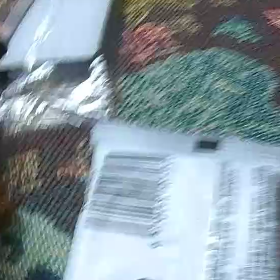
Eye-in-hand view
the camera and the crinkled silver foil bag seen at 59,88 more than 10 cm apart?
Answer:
Yes.
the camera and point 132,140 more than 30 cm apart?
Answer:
No.
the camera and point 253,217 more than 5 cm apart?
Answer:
Yes.
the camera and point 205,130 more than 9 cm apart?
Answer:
Yes.
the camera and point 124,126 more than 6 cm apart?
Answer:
Yes.
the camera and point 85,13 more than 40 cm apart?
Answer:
No.
